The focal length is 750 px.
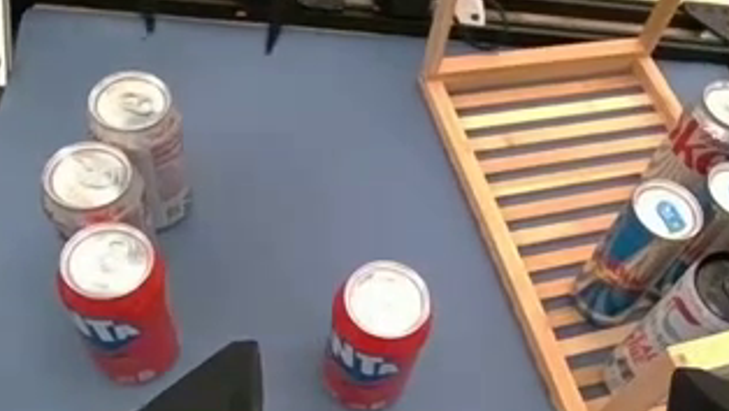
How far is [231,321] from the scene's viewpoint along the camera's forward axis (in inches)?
22.88

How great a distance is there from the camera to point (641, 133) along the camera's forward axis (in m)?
0.746

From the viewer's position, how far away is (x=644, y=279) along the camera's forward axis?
548 mm

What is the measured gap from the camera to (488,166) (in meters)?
0.695

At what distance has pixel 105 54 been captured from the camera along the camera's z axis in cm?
72.3

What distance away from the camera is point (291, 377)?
560 mm

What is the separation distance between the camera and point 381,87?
0.741 meters

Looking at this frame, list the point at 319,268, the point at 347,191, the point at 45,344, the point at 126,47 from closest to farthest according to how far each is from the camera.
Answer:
the point at 45,344
the point at 319,268
the point at 347,191
the point at 126,47

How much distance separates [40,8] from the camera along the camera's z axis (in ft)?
2.445

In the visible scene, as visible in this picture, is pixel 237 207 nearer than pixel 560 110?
Yes

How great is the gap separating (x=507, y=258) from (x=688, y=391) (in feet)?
1.734

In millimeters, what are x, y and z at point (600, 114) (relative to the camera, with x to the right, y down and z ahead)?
(236, -90, 754)

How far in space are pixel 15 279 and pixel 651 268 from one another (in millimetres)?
470

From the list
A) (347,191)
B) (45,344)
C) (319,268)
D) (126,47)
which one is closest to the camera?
(45,344)

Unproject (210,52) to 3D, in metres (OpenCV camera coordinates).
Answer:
(-0.143, -0.142, 0.739)

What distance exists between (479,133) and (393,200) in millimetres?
118

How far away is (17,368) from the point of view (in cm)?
54.2

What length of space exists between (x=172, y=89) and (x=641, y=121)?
452mm

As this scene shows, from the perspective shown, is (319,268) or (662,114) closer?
(319,268)

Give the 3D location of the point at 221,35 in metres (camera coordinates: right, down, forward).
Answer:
(-0.134, -0.161, 0.753)

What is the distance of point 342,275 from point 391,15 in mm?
299

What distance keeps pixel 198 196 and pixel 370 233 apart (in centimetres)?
14.5

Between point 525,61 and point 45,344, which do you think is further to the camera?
point 525,61
